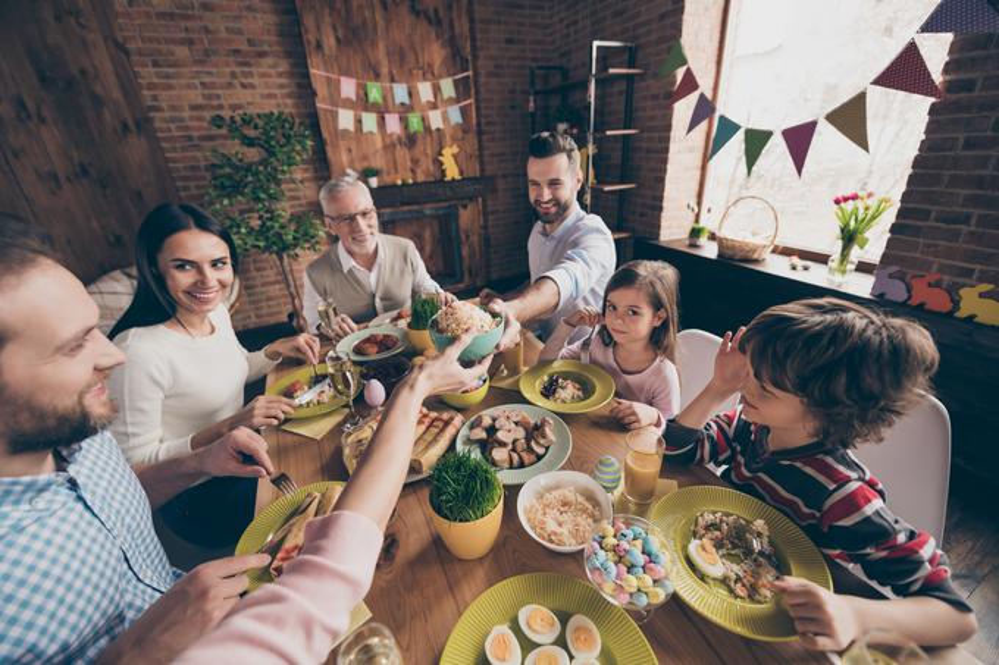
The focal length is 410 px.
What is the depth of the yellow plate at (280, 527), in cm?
96.7
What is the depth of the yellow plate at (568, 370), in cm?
145.8
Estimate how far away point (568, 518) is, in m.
0.979
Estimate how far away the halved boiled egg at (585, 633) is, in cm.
71.8
